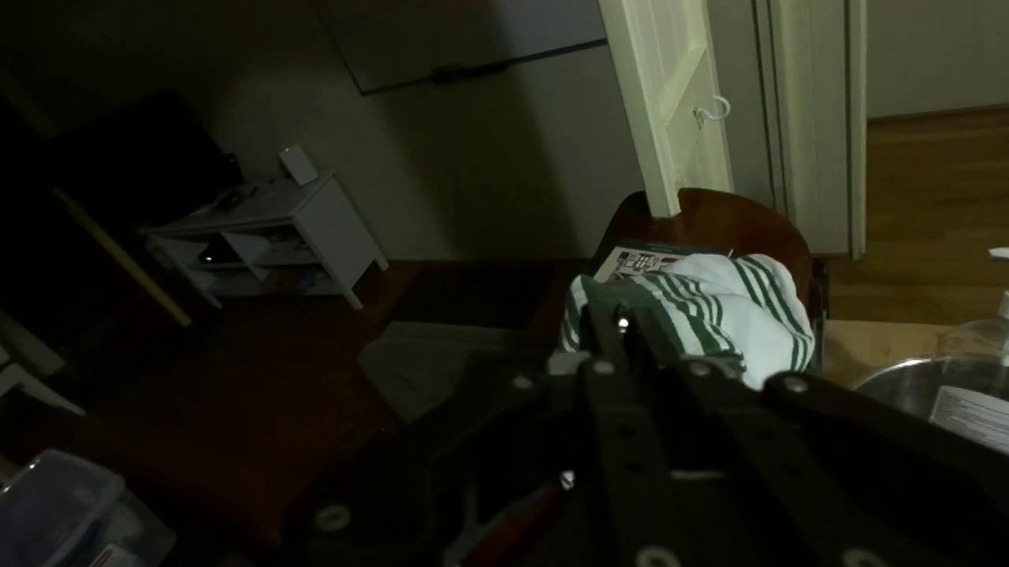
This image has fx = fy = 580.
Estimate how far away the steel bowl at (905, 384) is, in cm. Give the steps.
Real size ≈ 4.6 cm
Edges: (930, 358), (932, 407)
Apparent size = √((932 − 930)² + (407 − 358)²) = 49 px
Depth = focal length × real size / apparent size = 580 × 4.6 / 49 = 54.4 cm
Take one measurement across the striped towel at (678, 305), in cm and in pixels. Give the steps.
Real size ≈ 24.0 cm
Edges: (571, 285), (812, 332)
Apparent size = √((812 − 571)² + (332 − 285)²) = 246 px
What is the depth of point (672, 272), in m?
0.632
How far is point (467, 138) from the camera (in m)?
2.373
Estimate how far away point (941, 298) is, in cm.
178.5
